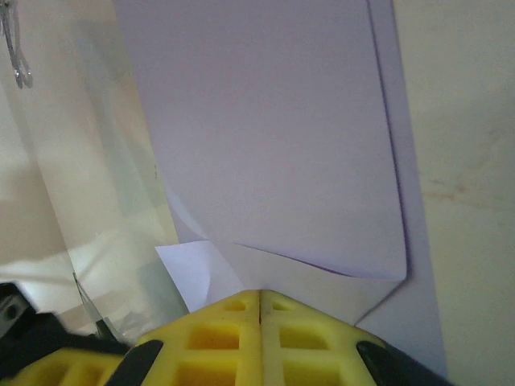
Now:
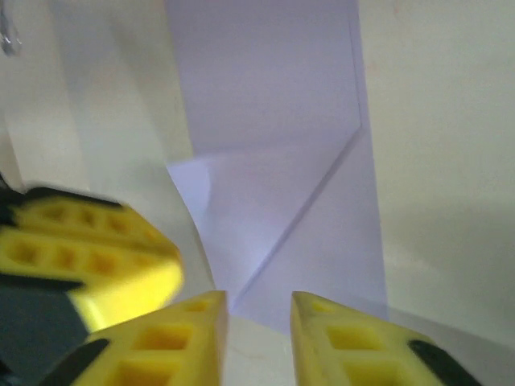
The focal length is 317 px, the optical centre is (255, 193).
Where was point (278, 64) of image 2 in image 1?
[273, 148]
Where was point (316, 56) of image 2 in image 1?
[337, 147]
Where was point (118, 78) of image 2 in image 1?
[101, 126]
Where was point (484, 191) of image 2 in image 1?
out of view
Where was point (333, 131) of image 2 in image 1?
[374, 280]
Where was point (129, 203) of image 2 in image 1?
[130, 263]
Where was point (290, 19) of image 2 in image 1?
[288, 77]
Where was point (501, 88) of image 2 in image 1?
out of view
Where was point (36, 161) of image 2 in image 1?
[58, 191]
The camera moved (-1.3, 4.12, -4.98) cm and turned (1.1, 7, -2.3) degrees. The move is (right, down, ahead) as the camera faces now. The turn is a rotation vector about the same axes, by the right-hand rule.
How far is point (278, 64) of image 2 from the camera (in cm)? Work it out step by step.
Same point in image 1: (273, 148)
Lens distortion: small
Without the rotation = (273, 148) rotated by (-1.1, -7, 2.3) degrees = (236, 154)
Disparity in y = 154 - 64 = 90 px
Pixels from centre = 154 - 193 = -39 px
Depth = (focal length * move down - pixels from centre * move ahead) / disparity = (317 * 4.12 - (-39) * (-4.98)) / 90 = (1306.04 - 194.22) / 90 = 1111.82 / 90 = 12.4 cm
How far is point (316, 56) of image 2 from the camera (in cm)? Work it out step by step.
Same point in image 1: (337, 147)
Lens distortion: small
Without the rotation = (337, 147) rotated by (-1.1, -7, 2.3) degrees = (298, 157)
Disparity in y = 157 - 56 = 101 px
Pixels from centre = 157 - 193 = -36 px
Depth = (focal length * move down - pixels from centre * move ahead) / disparity = (317 * 4.12 - (-36) * (-4.98)) / 101 = (1306.04 - 179.28) / 101 = 1126.76 / 101 = 11.2 cm
